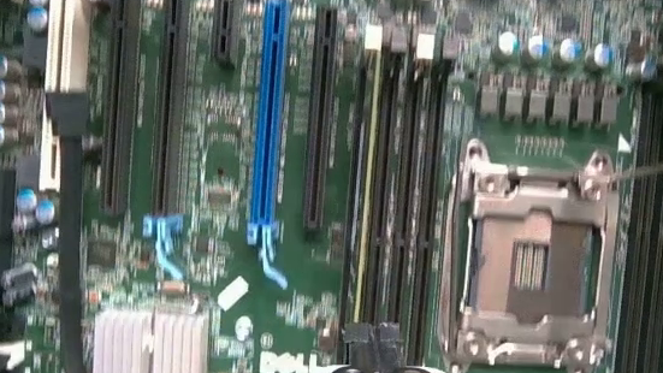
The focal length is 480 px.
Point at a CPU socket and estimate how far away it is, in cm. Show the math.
Position in the image: (533, 253)
Endpoints: (528, 364), (540, 168)
Size in pixels = sqrt((540 - 528)**2 + (364 - 168)**2) = 196 px
Actual size ~ 8.5 cm
Depth = focal length * actual size / size in pixels = 480 * 8.5 / 196 = 20.8 cm
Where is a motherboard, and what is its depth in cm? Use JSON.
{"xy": [223, 188], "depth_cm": 20.0}
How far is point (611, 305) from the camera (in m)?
0.208
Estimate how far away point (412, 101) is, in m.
0.200
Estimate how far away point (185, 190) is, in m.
0.199
